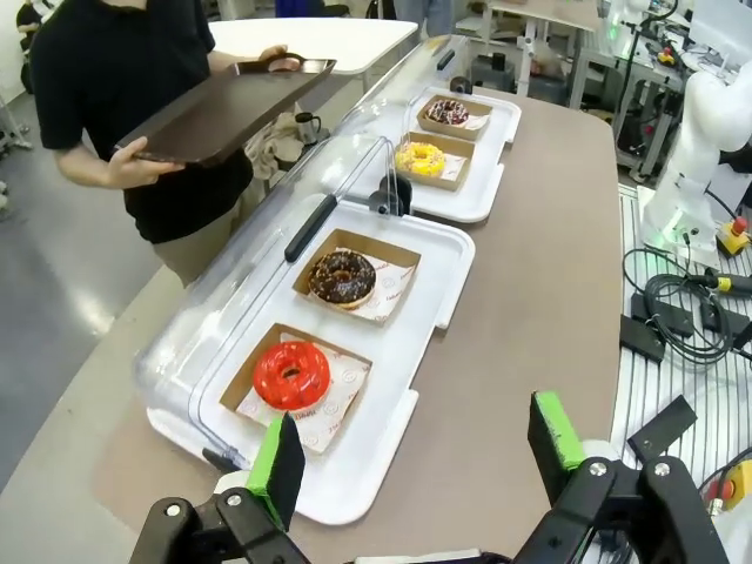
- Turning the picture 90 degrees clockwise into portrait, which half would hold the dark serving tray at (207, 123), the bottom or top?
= top
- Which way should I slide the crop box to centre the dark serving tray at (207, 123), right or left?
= left
